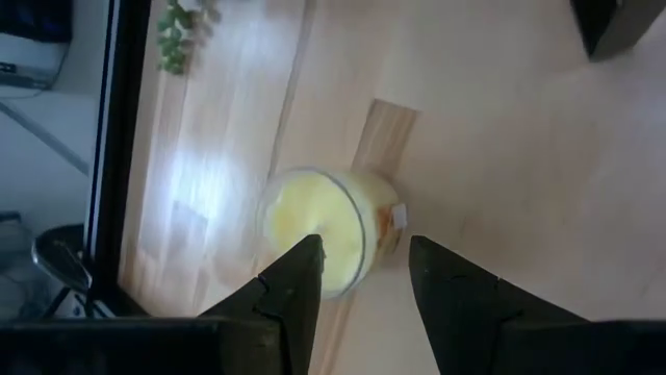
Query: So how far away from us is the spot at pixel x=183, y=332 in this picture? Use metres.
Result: That's 0.035 meters.
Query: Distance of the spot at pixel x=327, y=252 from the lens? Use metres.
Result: The camera is 0.125 meters from the spot at pixel x=327, y=252.
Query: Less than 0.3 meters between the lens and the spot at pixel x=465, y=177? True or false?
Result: True
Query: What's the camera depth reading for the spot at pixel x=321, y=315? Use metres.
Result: It's 0.181 meters away.
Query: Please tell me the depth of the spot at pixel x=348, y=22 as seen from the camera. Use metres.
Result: Roughly 0.156 meters from the viewpoint.
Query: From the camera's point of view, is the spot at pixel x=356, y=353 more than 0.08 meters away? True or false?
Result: True
